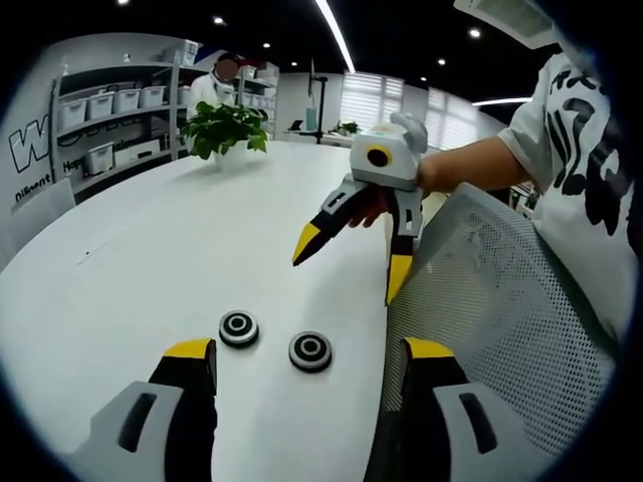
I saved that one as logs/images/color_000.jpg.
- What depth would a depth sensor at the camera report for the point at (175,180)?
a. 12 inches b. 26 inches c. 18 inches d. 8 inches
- b
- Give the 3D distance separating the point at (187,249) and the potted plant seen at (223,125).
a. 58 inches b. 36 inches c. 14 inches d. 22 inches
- d
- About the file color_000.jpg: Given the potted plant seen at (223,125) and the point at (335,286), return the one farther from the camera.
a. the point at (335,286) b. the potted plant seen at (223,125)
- b
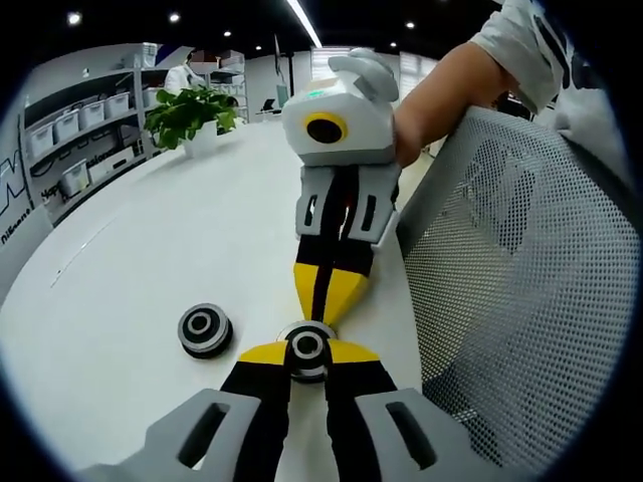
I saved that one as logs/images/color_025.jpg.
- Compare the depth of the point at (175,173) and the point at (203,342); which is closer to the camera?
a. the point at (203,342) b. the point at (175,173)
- a
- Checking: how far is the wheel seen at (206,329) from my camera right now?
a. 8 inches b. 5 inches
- b
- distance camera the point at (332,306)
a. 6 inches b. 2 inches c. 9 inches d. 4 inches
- a
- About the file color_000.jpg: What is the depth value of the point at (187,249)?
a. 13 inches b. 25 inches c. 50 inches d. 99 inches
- a
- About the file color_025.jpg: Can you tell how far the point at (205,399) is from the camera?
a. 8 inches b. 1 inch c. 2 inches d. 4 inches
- c
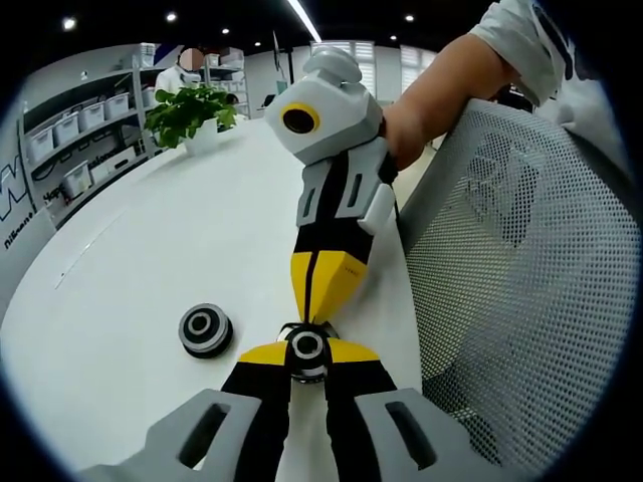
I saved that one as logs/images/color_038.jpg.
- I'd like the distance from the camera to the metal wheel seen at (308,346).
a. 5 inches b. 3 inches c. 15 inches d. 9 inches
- a
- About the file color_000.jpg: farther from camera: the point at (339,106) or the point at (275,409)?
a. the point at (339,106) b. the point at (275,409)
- a
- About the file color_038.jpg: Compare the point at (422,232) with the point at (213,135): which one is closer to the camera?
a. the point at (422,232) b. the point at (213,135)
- a
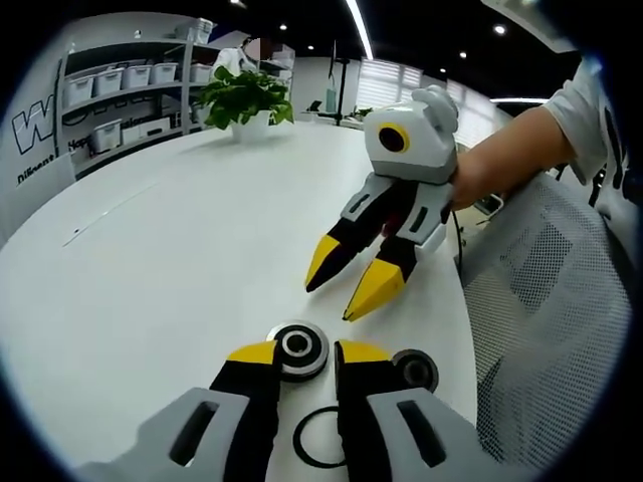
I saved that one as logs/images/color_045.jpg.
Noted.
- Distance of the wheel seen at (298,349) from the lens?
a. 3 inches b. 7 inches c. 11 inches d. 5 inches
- d
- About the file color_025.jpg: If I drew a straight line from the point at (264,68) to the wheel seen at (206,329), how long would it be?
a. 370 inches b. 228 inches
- b
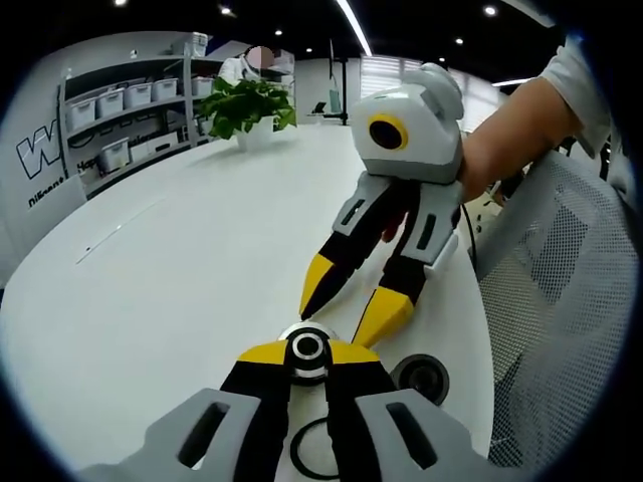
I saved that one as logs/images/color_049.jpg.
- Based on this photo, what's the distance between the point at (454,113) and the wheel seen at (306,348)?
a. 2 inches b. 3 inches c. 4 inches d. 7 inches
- d
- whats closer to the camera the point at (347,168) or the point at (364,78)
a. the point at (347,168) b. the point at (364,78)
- a
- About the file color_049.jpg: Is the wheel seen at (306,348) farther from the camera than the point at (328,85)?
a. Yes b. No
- b
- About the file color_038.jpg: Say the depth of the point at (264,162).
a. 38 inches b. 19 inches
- b
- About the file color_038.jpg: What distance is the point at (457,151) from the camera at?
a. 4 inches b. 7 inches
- b
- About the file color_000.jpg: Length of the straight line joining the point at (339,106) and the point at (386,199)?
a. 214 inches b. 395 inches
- a
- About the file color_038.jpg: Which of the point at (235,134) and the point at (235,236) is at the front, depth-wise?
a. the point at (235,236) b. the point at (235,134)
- a
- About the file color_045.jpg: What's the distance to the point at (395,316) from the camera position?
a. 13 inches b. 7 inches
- b
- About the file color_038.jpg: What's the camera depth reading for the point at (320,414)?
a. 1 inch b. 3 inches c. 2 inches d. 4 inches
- d
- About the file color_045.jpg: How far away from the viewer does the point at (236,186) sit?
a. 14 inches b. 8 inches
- a
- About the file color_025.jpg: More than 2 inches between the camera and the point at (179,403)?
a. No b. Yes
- b
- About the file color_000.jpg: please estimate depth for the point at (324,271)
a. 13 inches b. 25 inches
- a
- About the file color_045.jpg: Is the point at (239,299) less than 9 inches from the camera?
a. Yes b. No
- a
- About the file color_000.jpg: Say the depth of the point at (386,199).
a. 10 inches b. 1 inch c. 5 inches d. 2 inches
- a
